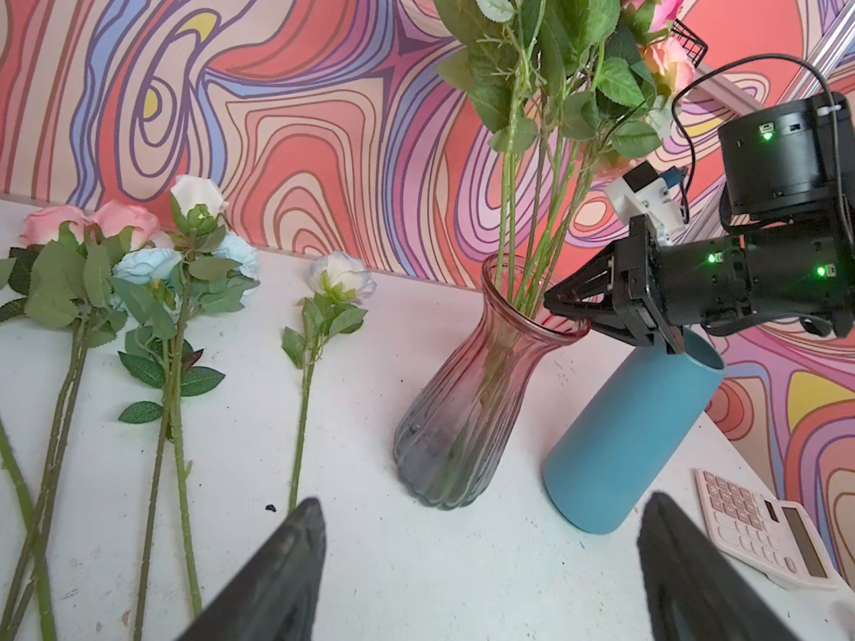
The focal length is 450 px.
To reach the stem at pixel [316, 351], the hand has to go left.
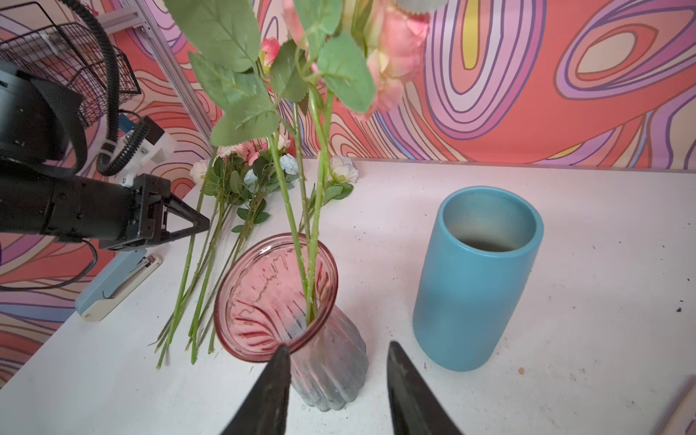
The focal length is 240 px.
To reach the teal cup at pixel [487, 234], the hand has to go right.
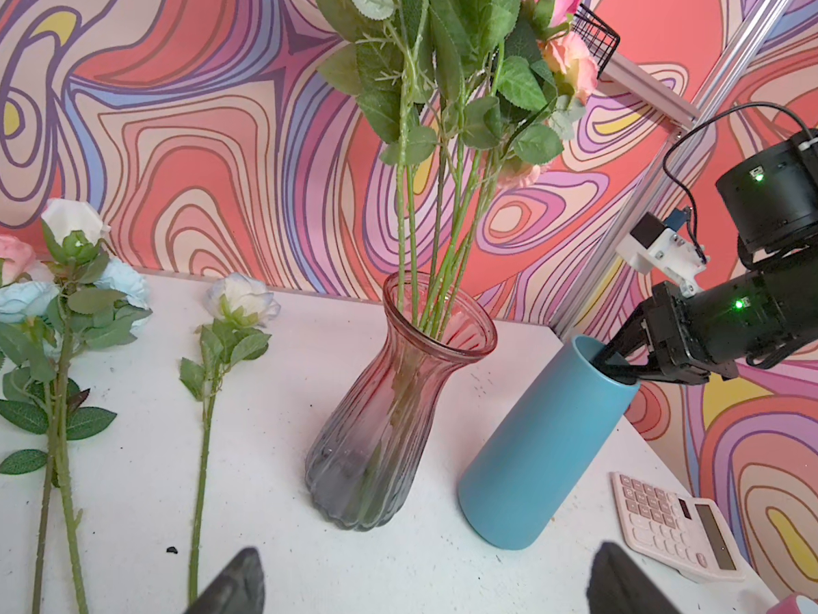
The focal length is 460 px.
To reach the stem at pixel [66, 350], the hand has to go left.
